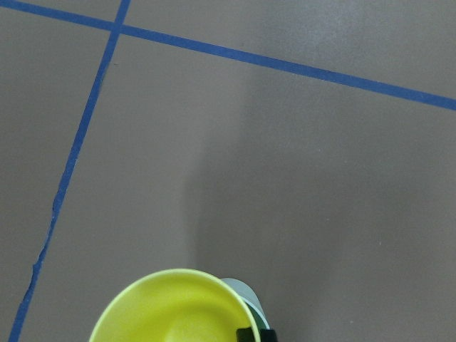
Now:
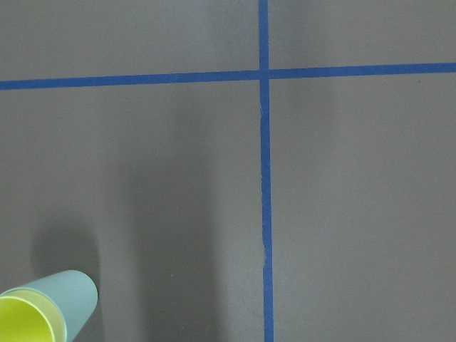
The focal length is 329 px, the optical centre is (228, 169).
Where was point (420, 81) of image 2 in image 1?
out of view
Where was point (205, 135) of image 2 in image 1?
[435, 168]
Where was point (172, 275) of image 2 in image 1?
[349, 319]
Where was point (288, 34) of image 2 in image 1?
out of view
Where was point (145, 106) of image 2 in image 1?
[372, 115]
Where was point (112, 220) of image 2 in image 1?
[296, 232]
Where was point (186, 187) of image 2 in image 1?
[396, 220]
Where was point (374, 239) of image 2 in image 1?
out of view
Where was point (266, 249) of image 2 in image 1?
out of view
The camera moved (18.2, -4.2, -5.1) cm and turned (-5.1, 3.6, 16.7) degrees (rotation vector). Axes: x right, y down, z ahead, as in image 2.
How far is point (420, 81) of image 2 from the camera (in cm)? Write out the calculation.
In image 1: out of view, so can't triangulate
Depth by eye ≈ 34.2 cm
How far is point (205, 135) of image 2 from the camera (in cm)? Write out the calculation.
In image 1: (435, 168)
Lens distortion: small
With the camera's turn undone = (435, 168) rotated by (5.1, -3.6, -16.7) degrees = (397, 84)
Disparity in x = 397 - 205 = 192 px
Pixels from centre = 397 - 228 = 169 px
Depth = (focal length * move right - pixels from centre * move ahead) / disparity = (329 * 18.2 - 169 * (-5.1)) / 192 = (5987.8 - (-861.9)) / 192 = 6849.7 / 192 = 35.7 cm
